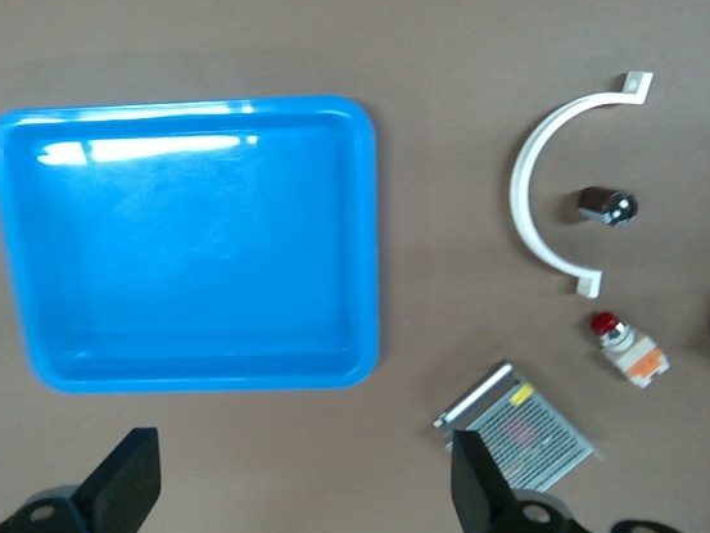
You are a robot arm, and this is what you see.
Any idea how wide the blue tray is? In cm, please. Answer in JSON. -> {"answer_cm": 33.4}
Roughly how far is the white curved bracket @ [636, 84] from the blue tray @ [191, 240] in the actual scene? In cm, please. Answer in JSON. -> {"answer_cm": 41.1}
